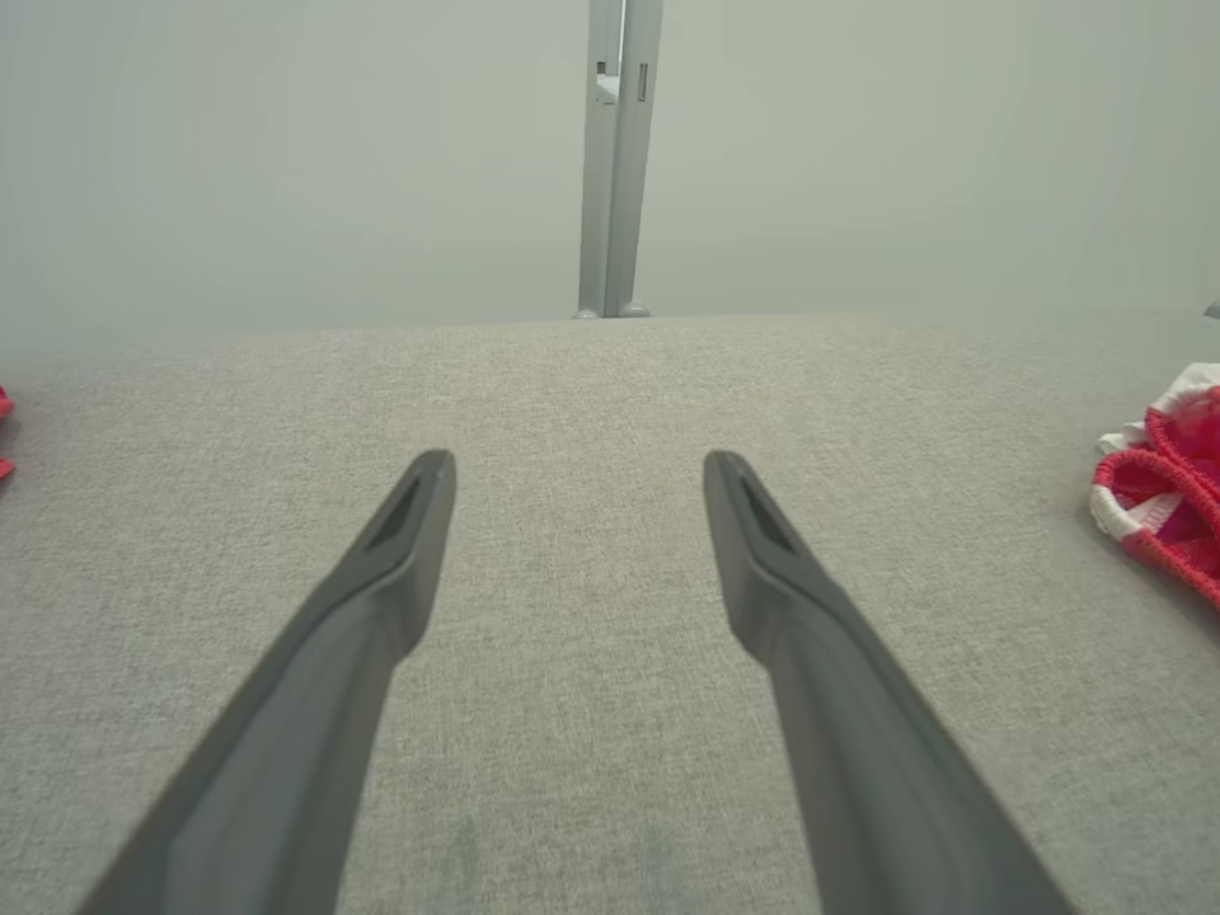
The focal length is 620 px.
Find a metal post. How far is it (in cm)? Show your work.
Pixel: (603, 153)
Opposite edges: (585, 157), (647, 159)
Size in pixels = sqrt((647 - 585)**2 + (159 - 157)**2) = 62 px
True size ~ 7.0 cm
Distance = focal length * true size / size in pixels = 620 * 7.0 / 62 = 70.0 cm
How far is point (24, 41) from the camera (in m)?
0.522
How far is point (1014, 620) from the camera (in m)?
0.210
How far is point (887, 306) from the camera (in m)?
0.826
